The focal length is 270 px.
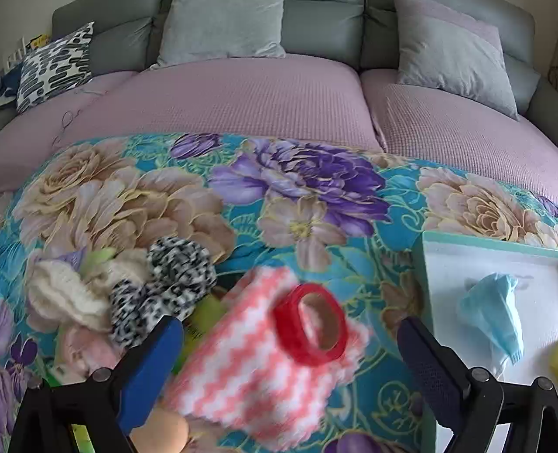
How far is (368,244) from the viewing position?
24.6cm

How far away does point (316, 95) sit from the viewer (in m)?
0.472

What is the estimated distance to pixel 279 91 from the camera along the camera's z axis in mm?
473

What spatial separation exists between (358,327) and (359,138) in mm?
332

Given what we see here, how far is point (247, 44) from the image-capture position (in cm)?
62.3

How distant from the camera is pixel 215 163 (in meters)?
0.324

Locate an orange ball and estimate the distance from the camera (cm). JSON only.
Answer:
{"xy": [163, 434], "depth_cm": 13.1}

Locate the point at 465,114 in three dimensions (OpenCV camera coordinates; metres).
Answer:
(0.428, -0.272, 0.473)

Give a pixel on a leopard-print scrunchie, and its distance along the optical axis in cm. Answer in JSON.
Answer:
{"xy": [168, 284], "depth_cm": 17.0}

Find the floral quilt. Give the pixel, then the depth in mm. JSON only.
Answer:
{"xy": [299, 188], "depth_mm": 295}

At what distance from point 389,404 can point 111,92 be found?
87.6 centimetres

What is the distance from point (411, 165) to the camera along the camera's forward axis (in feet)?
1.091

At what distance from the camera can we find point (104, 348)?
0.479ft

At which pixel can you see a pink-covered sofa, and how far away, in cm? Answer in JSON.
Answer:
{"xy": [246, 92], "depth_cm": 47.2}

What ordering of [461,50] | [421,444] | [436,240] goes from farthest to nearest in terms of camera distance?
[461,50] > [436,240] > [421,444]

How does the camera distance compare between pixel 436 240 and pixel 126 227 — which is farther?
pixel 126 227

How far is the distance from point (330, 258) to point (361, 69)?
811mm

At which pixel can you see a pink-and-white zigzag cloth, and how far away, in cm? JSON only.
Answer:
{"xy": [255, 384], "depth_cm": 13.4}

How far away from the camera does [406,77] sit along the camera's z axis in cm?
57.3

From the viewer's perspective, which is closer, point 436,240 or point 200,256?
point 200,256

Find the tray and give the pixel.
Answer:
[429,275]

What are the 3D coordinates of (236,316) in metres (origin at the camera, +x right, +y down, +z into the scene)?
(-0.025, 0.052, 0.149)

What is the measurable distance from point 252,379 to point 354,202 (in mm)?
210
